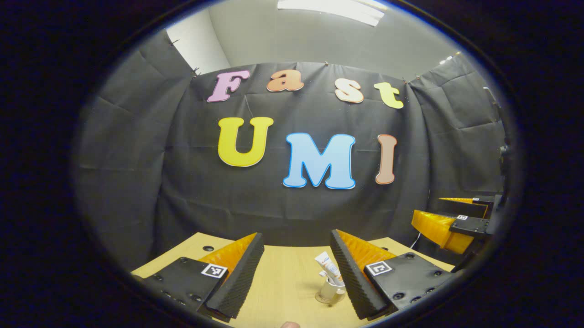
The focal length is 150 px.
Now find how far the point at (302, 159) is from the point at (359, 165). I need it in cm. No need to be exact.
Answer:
32 centimetres
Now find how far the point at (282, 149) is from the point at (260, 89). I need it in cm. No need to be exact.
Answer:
44 centimetres
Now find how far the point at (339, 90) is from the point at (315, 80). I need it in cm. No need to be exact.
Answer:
16 centimetres
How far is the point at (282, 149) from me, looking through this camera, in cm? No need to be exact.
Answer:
73 centimetres
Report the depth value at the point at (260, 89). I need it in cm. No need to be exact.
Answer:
74 centimetres
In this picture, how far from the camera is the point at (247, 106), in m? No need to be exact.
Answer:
0.74 metres
